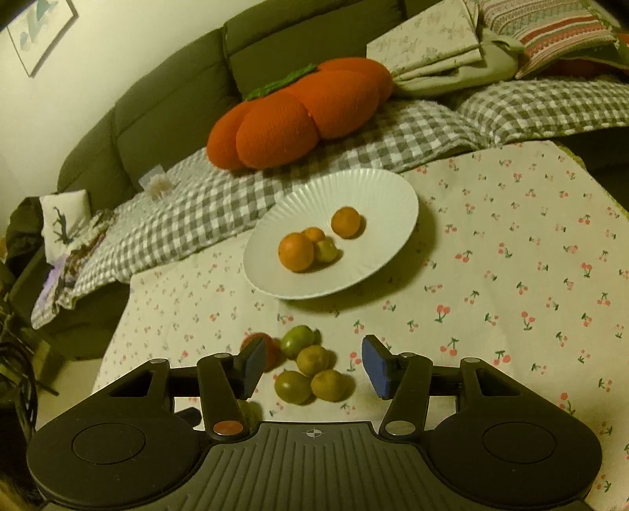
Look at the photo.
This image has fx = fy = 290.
Input: depth of the surface at [344, 401]
Answer in cm.
Output: 21.9 cm
Input: Which is at less depth: the surface at [153, 201] or the surface at [431, 120]?
Output: The surface at [431, 120]
Input: What depth does the camera see the surface at [490, 57] at, in cm?
Output: 35.6 cm
Input: How far does the surface at [447, 377] lie from the point of view of this shot, in cm?
Output: 8.3 cm
Input: From the camera, how far is the surface at [479, 113], in cm?
Output: 39.5 cm
Input: How much distance separates the camera from the surface at [131, 114], in cm?
Output: 87.1 cm
Input: Please give distance of the surface at [344, 401] from the surface at [479, 113]. Answer in cm.
Output: 49.1 cm
Input: Between the surface at [153, 201] and the surface at [131, 114], what's the distance, in cm?
Output: 58.8 cm
